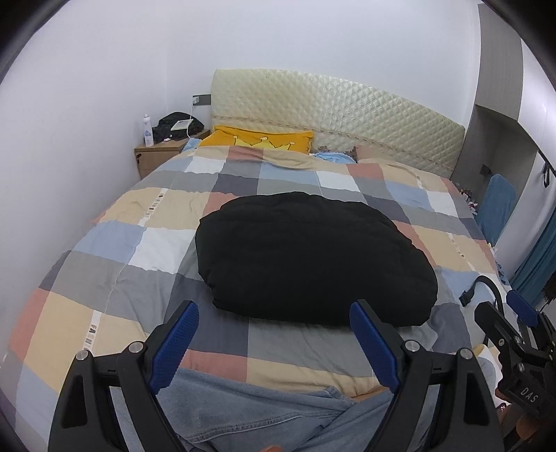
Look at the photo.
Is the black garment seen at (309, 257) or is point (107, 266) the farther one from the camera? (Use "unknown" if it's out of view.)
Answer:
Point (107, 266)
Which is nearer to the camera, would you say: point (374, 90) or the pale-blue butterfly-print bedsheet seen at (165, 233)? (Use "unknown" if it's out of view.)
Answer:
unknown
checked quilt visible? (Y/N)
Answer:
Y
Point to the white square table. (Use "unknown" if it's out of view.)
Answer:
unknown
